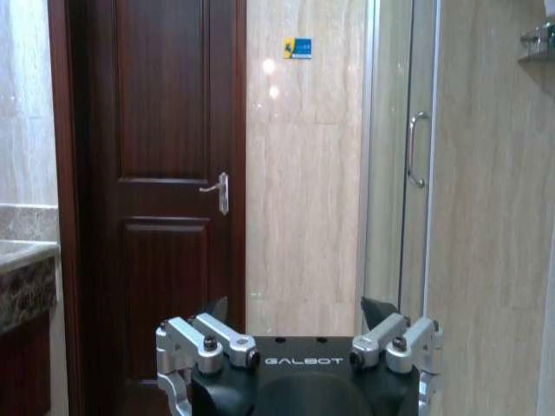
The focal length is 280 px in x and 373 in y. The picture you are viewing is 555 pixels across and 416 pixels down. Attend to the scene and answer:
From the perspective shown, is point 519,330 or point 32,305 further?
point 519,330

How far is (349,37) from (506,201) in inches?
35.62

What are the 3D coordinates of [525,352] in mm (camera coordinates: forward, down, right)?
(1326, 505, 1168)

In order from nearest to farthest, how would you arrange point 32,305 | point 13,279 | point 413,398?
point 413,398, point 13,279, point 32,305

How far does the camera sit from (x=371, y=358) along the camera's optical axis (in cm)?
12.6

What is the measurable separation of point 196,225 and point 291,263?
487mm

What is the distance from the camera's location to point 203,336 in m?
0.139

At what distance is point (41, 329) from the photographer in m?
1.253

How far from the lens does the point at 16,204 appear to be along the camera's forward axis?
124.2 cm

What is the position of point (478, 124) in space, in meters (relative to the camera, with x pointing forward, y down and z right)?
(1.240, -0.290, 0.882)

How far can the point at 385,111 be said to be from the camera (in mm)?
1213

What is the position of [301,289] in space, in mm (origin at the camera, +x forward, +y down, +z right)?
(1299, 272, 99)

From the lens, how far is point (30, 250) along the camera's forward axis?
1.122 m

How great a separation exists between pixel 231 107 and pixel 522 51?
50.34 inches

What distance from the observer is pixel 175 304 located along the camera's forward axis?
1.407 meters

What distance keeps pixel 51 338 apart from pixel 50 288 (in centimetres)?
20.0

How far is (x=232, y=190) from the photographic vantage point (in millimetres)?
1251

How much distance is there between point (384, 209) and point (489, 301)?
61.2 centimetres

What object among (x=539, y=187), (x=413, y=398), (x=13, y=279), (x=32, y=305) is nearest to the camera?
(x=413, y=398)

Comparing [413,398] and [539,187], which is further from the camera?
[539,187]

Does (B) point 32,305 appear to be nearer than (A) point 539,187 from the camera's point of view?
Yes

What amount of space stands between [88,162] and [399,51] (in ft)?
4.721

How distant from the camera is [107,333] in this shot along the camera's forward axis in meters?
1.403
